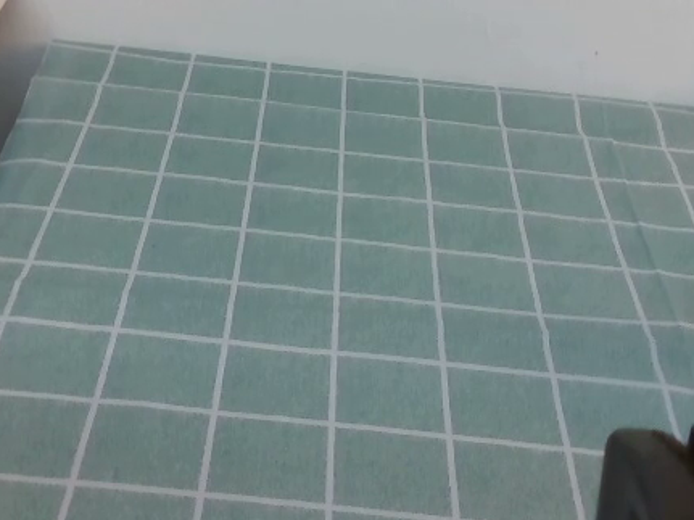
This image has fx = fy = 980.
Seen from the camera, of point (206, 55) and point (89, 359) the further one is point (206, 55).
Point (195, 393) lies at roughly 40.5 centimetres from the camera.
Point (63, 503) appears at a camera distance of 35.5 centimetres.
